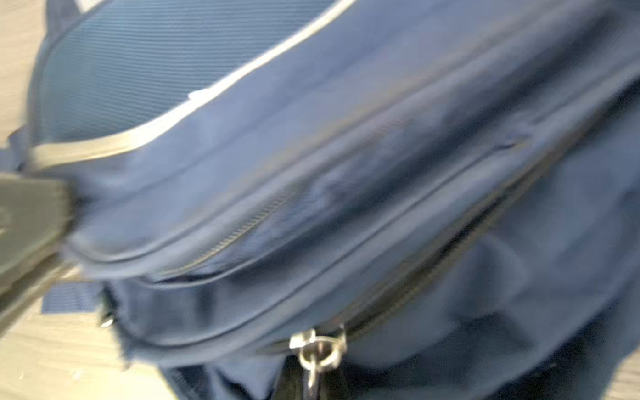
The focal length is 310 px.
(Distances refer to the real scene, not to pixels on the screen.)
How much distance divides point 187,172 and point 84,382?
271 millimetres

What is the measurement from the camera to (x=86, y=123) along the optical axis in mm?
112

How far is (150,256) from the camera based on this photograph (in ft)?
0.27

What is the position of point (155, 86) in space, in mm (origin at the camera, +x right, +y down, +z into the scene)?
(-62, -40, 114)

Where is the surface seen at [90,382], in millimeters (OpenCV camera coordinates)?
(-188, 139, 251)

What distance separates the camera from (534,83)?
0.09 m

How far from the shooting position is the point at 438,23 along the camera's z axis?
0.08 meters

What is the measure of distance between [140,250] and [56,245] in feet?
0.08

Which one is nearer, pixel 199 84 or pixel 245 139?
pixel 245 139

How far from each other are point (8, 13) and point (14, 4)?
0.53 inches

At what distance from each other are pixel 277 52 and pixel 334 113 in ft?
0.10

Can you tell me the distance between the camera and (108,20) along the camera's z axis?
131 mm

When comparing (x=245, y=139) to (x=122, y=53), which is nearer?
(x=245, y=139)

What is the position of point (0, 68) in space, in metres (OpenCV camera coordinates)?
(-0.413, -0.160, 0.382)

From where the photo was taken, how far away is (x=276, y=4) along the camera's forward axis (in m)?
0.11

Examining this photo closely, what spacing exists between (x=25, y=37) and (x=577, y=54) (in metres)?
0.55

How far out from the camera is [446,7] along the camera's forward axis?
8.3 centimetres

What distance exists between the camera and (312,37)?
9.0 centimetres

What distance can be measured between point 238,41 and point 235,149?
0.05 meters

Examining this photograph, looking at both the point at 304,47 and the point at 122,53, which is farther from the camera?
the point at 122,53

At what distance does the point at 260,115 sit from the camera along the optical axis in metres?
0.09
